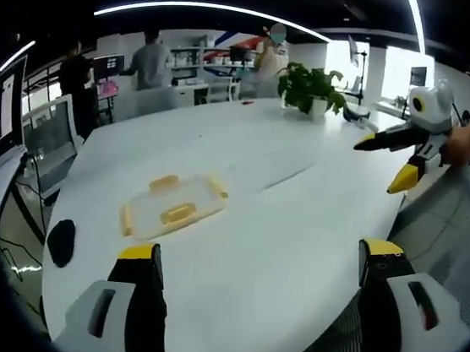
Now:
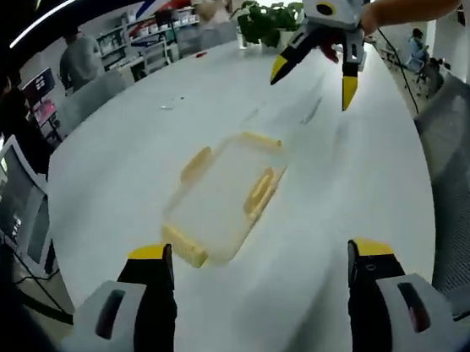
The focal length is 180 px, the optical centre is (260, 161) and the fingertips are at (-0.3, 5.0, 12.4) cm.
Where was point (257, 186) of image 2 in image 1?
[175, 209]
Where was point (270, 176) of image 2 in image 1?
[189, 208]
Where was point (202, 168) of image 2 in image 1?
[168, 187]
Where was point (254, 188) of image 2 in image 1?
[172, 209]
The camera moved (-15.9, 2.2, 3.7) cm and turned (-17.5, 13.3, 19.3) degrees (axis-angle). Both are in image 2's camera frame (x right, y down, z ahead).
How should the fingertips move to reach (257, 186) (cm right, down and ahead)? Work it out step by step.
In image 1: (175, 209)
Lens distortion: too large to triangulate
Estimated depth ~ 18.9 cm
Right of the camera = (x - centre x) * depth / focal length = (257 - 260) * 18.9 / 180 = -0.3 cm
Down from the camera = (y - centre y) * depth / focal length = (186 - 161) * 18.9 / 180 = 2.6 cm
Offset = (right, down, depth) - fingertips = (-0.3, 2.6, 18.9) - (-0.3, 5.0, 12.4) = (0.0, -2.4, 6.5) cm
Is that point where the fingertips would close? no
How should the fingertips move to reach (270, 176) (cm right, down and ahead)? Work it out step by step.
In image 1: (189, 208)
Lens distortion: small
Corrected for the turn = (189, 208) rotated by (17.5, -13.3, -19.3) degrees = (154, 184)
Disparity in x = 154 - 270 = -116 px
Pixels from centre = 154 - 260 = -106 px
Depth = (focal length * move right - pixels from centre * move ahead) / disparity = (180 * (-15.9) - (-106) * 3.7) / (-116) = (-2862 - (-392.2)) / (-116) = -2469.8 / (-116) = 21.3 cm
Right of the camera = (x - centre x) * depth / focal length = (270 - 260) * 21.3 / 180 = 1.2 cm
Down from the camera = (y - centre y) * depth / focal length = (176 - 161) * 21.3 / 180 = 1.8 cm
Offset = (right, down, depth) - fingertips = (1.2, 1.8, 21.3) - (-0.3, 5.0, 12.4) = (1.5, -3.2, 8.9) cm
Is that point where the fingertips would close? no
